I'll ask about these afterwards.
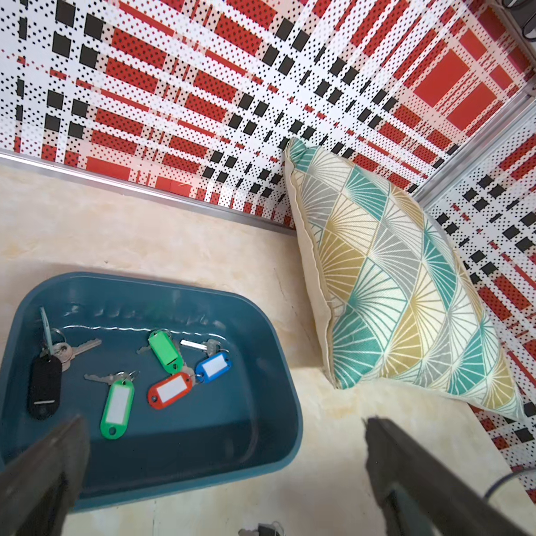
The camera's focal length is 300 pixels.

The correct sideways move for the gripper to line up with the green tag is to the left.
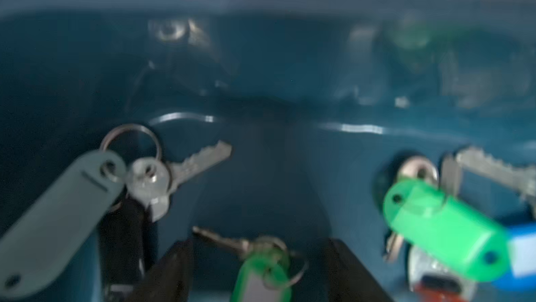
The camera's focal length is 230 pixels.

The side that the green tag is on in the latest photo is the right.
